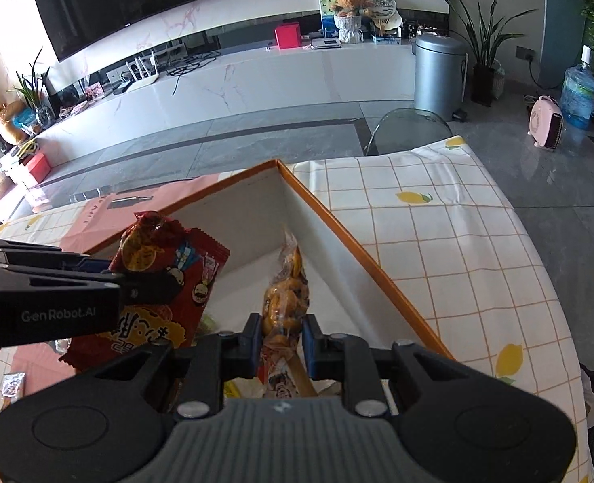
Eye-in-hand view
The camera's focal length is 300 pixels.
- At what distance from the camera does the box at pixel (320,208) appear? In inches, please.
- About 8.4 inches.
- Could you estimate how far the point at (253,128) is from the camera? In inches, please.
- I'd estimate 53.6 inches.
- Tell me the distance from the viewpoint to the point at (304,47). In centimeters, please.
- The point at (304,47) sits about 128.8 centimeters away.
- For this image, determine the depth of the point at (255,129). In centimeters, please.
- 135.3 centimeters.
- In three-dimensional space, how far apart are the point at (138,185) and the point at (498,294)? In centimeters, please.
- roughly 137.0 centimeters
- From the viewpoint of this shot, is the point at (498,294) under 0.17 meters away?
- No.
